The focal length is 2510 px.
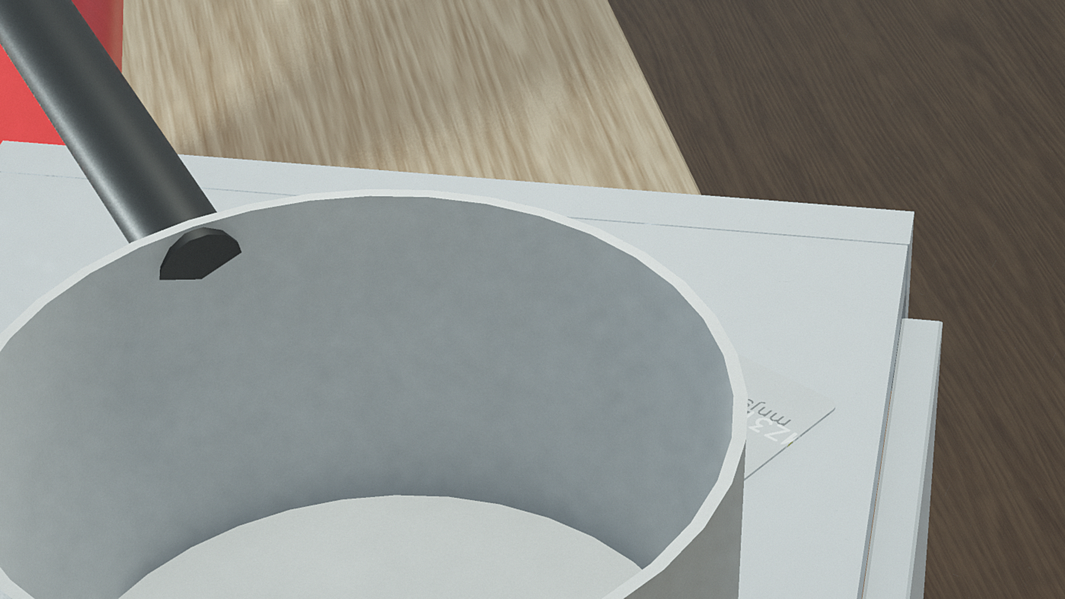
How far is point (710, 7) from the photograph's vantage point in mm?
2885

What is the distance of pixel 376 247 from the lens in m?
0.61

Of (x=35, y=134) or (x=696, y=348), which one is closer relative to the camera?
(x=696, y=348)

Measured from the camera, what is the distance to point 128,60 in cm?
153.8

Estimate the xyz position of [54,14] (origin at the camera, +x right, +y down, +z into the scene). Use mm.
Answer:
(-123, -74, 647)

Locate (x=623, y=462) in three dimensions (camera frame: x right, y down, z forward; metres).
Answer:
(0.022, 0.040, 0.611)

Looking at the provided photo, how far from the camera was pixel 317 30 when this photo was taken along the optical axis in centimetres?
156.0

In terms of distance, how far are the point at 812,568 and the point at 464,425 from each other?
9.5 cm

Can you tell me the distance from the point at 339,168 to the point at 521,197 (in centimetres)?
6.1

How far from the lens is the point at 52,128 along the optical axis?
4.018 feet

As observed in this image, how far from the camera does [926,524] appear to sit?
29.87 inches

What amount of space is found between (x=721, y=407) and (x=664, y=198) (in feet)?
0.73

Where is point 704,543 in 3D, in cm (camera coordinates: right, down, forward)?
(3.4, 4.9, 49.9)

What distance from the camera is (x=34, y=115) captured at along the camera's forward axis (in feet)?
4.00

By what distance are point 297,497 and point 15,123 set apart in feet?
2.04

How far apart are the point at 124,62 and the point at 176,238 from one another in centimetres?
96.9

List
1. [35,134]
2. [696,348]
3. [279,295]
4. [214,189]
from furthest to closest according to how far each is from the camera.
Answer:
[35,134] → [214,189] → [279,295] → [696,348]

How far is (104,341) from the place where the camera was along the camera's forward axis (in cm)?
58.9

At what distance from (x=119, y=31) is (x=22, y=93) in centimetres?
7.2

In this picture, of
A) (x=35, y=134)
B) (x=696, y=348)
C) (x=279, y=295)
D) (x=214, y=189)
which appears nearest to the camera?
(x=696, y=348)

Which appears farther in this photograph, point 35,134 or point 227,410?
point 35,134

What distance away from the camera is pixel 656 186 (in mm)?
1399

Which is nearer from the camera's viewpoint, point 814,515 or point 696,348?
point 696,348
